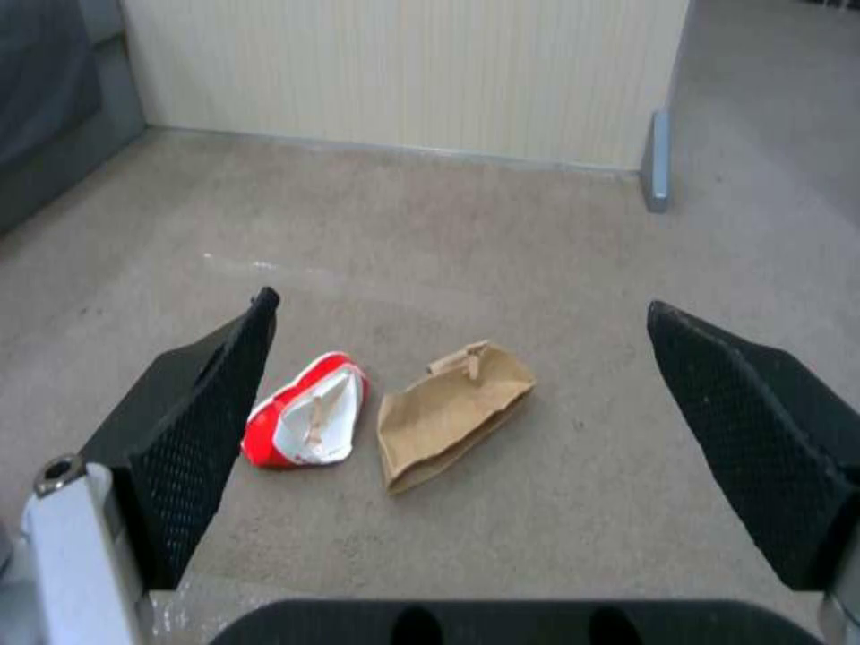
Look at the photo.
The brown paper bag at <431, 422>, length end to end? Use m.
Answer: 0.191 metres
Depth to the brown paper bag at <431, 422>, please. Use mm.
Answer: 504 millimetres
